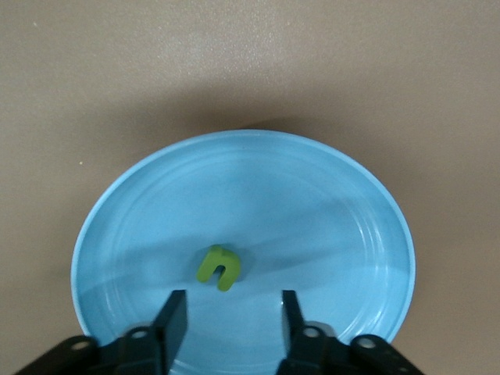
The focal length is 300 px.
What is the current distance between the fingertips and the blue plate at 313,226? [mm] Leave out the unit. 65
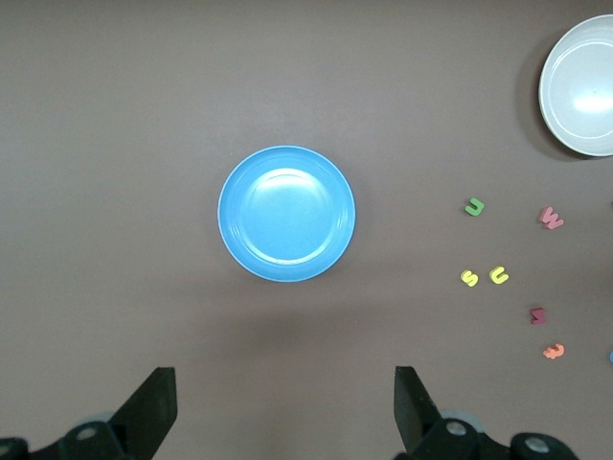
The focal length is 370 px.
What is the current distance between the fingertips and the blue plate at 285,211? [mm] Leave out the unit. 401
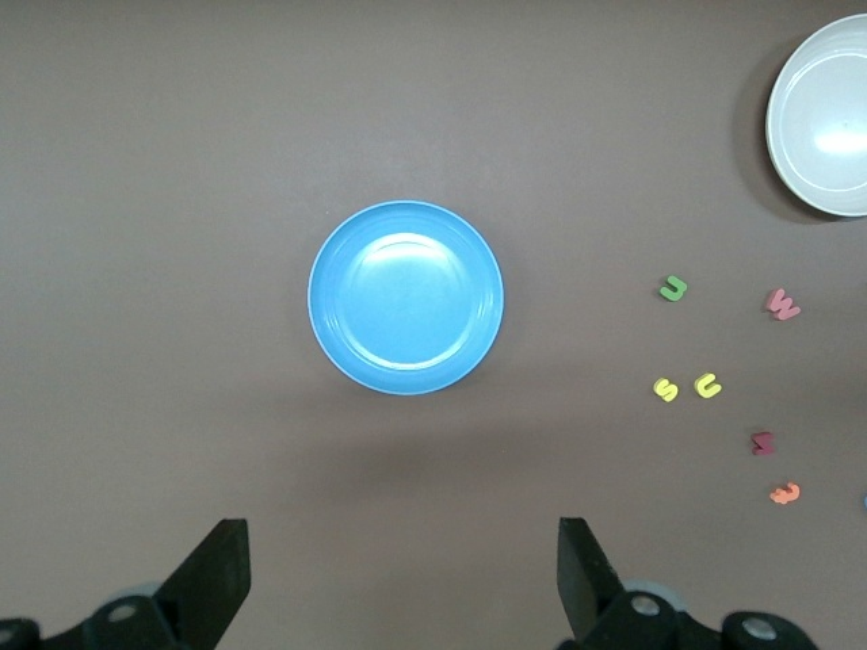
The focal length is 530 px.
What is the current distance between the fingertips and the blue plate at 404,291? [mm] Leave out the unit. 398
